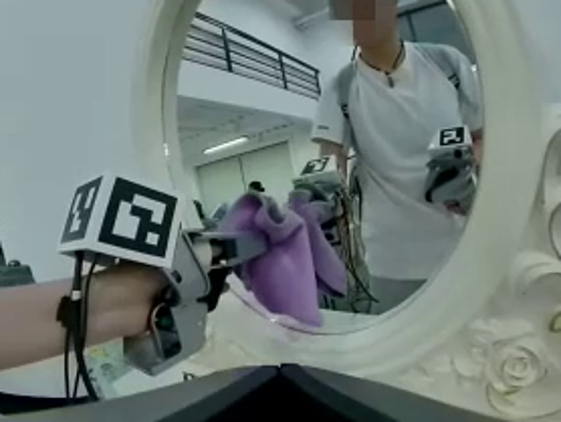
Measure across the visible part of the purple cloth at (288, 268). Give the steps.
Real span: about 16.8 cm
Edge pixels: (249, 194), (319, 324)
Apparent span = sqrt((319 - 249)^2 + (324 - 194)^2) = 148 px
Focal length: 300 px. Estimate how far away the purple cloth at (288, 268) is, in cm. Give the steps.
Depth = focal length * real span / apparent span = 300 * 16.8 / 148 = 34.1 cm
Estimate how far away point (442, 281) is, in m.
0.285
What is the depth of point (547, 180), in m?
0.209
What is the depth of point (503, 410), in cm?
25.8
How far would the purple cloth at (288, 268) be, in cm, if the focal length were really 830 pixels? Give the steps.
Depth = focal length * real span / apparent span = 830 * 16.8 / 148 = 94.2 cm
